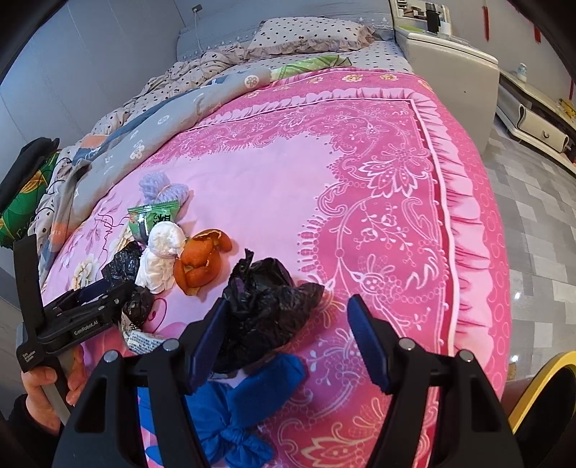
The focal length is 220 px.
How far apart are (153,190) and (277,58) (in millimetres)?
1264

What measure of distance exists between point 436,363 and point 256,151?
0.315m

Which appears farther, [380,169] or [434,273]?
[380,169]

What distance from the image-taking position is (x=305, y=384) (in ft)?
0.404

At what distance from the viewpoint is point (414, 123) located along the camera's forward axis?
0.233 meters

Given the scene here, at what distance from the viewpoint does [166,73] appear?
115.7 centimetres

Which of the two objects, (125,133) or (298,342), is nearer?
(298,342)

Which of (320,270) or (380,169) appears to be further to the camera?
(380,169)

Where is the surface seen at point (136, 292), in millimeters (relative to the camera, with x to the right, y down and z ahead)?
(-158, 50, 189)

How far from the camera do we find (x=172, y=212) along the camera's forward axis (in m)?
0.231

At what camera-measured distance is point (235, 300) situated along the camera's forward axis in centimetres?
13.0

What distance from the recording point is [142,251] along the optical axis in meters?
0.224

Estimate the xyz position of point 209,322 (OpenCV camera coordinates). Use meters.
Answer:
(-0.036, 0.036, 0.094)

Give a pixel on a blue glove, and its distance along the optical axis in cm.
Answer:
(237, 406), 11.1 cm

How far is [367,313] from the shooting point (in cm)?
9.8

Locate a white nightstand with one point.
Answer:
(449, 68)

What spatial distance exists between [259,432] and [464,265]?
0.647 feet

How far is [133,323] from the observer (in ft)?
0.570

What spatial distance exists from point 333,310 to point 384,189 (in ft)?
0.405

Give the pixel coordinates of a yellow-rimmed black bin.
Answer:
(540,403)
